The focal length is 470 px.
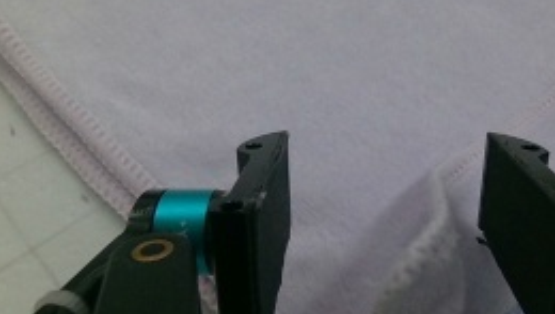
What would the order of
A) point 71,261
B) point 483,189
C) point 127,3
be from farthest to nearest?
point 127,3
point 71,261
point 483,189

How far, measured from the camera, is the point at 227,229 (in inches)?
2.84

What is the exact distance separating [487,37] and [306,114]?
89 mm

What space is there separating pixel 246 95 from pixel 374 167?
48 mm

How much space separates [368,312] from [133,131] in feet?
0.284

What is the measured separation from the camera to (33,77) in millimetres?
153

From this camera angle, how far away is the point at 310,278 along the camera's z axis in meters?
0.113

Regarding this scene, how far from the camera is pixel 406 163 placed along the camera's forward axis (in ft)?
0.464

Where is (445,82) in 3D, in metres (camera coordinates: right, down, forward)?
(0.062, -0.027, 0.163)

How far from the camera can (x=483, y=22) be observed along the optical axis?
0.185m

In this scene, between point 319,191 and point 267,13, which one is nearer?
point 319,191

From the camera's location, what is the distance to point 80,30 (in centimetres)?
16.6

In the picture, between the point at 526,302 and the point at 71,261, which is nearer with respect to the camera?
the point at 526,302

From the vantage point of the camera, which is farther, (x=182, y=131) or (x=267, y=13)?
(x=267, y=13)

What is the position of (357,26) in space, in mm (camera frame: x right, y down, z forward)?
(32, -51, 178)

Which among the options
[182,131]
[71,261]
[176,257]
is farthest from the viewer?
[182,131]

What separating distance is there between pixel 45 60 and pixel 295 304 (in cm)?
11.2

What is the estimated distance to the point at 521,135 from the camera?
138mm

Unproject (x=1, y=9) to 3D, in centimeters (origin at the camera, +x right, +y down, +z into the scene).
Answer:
(-9.3, -5.0, 17.0)

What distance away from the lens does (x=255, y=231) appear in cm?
7.2

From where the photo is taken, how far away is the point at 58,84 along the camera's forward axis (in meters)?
0.152

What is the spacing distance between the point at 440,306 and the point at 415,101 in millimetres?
87

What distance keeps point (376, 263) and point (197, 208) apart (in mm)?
56
